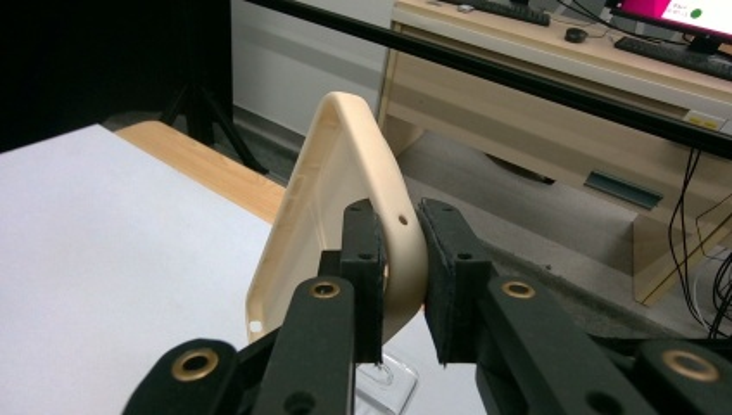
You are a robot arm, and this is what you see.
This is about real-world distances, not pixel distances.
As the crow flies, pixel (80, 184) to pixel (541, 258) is 150 centimetres.
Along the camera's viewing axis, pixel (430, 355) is 39 centimetres out.
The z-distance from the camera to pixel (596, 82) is 108 centimetres.
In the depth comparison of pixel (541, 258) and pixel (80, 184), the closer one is pixel (80, 184).
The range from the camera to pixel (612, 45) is 120 centimetres.
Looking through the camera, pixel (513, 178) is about 195 centimetres away.
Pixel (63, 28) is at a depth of 119 centimetres.
